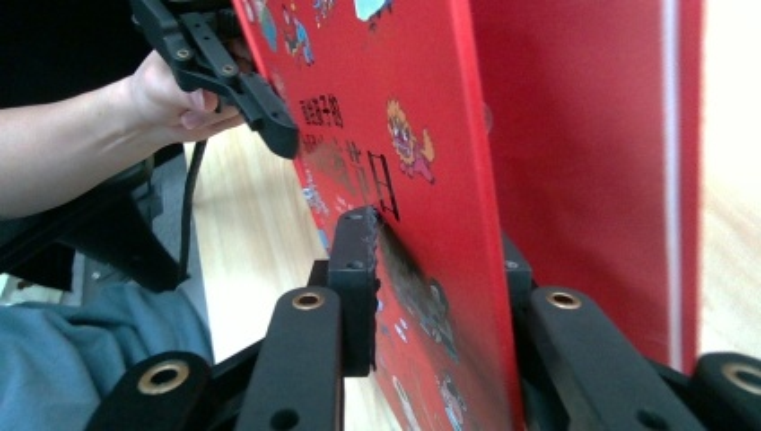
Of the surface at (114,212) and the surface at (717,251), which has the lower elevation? surface at (717,251)
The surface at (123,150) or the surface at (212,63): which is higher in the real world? surface at (212,63)
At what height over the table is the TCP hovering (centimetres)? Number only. 20.1
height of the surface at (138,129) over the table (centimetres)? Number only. 14.5
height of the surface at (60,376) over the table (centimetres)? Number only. 8.6
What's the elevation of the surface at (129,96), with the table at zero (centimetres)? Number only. 16.9
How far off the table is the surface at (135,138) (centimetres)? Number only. 13.6
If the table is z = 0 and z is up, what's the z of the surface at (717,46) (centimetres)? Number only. 0.0
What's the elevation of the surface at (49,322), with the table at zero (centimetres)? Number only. 9.3
